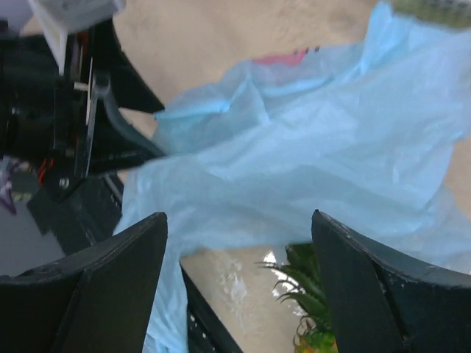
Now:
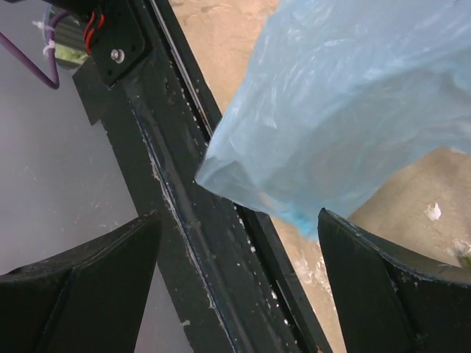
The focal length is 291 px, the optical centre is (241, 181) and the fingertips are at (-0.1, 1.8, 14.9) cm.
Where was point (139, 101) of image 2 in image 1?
[81, 210]
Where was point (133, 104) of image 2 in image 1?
[77, 213]
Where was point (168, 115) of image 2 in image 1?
[102, 214]
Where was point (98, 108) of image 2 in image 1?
[48, 222]
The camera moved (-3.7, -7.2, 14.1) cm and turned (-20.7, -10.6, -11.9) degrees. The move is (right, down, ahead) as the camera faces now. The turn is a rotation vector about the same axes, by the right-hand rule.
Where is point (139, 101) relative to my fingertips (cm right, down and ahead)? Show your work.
Same point in image 1: (81, 210)
Lens distortion: small
Without the rotation = (81, 210) rotated by (20.7, 10.6, 11.9) degrees = (148, 78)
Disparity in y = 78 - 101 = -23 px
Pixels from centre = 78 - 181 = -103 px
Depth = (focal length × move down - pixels from centre × move ahead) / disparity = (291 × (-7.2) - (-103) × 14.1) / (-23) = (-2095.2 - (-1452.3)) / (-23) = -642.9 / (-23) = 28.0 cm
Right of the camera = (x - centre x) × depth / focal length = (139 - 241) × 28.0 / 291 = -9.8 cm
Down from the camera = (y - centre y) × depth / focal length = (101 - 181) × 28.0 / 291 = -7.7 cm
From the fingertips = (right, down, depth) - fingertips = (-9.8, -7.7, 28.0) - (-0.1, 1.8, 14.9) = (-9.7, -9.5, 13.1) cm
Is that point where the fingertips would close? no
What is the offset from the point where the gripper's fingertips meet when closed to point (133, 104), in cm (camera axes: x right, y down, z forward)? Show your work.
Same point in image 1: (77, 213)
Lens distortion: small
Without the rotation = (77, 213) rotated by (20.7, 10.6, 11.9) degrees = (144, 80)
Disparity in y = 80 - 104 = -24 px
Pixels from centre = 80 - 181 = -101 px
Depth = (focal length × move down - pixels from centre × move ahead) / disparity = (291 × (-7.2) - (-101) × 14.1) / (-24) = (-2095.2 - (-1424.1)) / (-24) = -671.1 / (-24) = 28.0 cm
Right of the camera = (x - centre x) × depth / focal length = (133 - 241) × 28.0 / 291 = -10.4 cm
Down from the camera = (y - centre y) × depth / focal length = (104 - 181) × 28.0 / 291 = -7.4 cm
From the fingertips = (right, down, depth) - fingertips = (-10.4, -7.4, 28.0) - (-0.1, 1.8, 14.9) = (-10.3, -9.2, 13.1) cm
Is that point where the fingertips would close? no
